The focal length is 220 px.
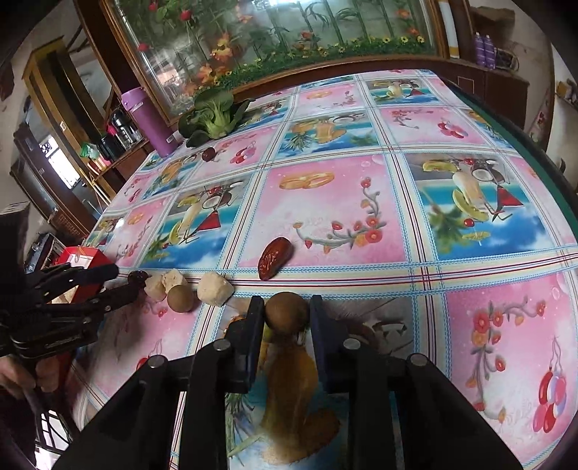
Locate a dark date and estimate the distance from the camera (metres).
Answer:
(139, 277), 0.186 metres

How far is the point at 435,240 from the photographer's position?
126mm

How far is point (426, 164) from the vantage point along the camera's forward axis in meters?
0.172

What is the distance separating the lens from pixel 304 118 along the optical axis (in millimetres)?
323

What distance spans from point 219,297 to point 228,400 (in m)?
0.070

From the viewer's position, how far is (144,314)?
6.71 inches

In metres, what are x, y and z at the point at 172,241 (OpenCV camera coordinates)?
(-0.127, -0.003, 0.225)

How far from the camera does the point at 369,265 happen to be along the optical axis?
0.134 m

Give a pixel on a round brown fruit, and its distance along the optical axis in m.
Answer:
(287,312), 0.112 m

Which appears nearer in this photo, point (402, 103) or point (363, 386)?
point (363, 386)

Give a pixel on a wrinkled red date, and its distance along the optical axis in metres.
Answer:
(274, 257), 0.147 metres

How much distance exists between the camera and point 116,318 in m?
0.179

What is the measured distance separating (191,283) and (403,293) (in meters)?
0.160

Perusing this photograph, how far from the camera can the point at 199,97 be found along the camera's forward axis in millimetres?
341

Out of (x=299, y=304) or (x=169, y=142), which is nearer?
(x=299, y=304)

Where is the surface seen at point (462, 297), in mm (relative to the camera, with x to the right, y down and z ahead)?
(104, 31, 98)

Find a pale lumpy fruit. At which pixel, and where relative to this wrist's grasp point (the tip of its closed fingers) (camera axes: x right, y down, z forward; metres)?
(216, 288), offset (-0.049, -0.006, 0.015)

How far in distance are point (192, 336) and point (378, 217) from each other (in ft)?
0.533

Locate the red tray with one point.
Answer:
(81, 257)

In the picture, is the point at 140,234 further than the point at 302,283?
Yes

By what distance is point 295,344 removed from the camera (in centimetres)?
11.8

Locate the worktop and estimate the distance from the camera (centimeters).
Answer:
(469, 325), 8.6 centimeters

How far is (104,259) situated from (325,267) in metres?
0.293
